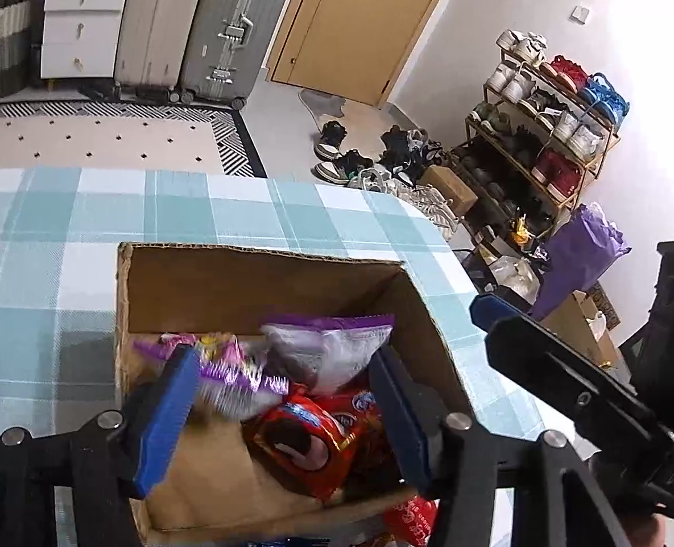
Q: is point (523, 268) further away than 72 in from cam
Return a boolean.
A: False
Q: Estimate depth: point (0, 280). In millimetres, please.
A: 216 mm.
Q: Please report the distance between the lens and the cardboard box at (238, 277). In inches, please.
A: 9.4 in.
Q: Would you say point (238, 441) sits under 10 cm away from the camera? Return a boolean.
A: False
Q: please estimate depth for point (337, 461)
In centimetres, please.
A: 21.6 cm.
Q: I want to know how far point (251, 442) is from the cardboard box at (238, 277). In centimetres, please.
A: 11.9 cm.
